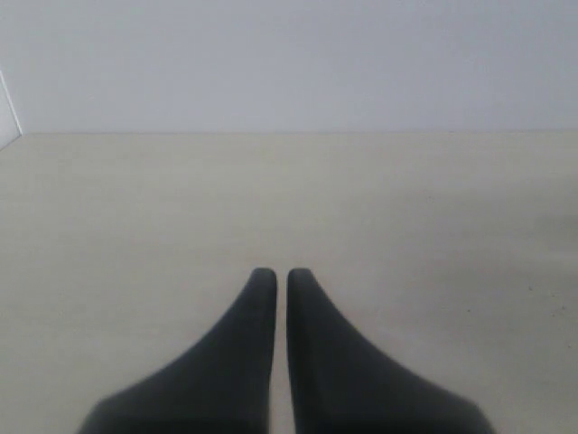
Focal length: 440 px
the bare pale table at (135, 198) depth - 0.53 m
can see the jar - no
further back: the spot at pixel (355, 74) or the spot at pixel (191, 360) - the spot at pixel (355, 74)
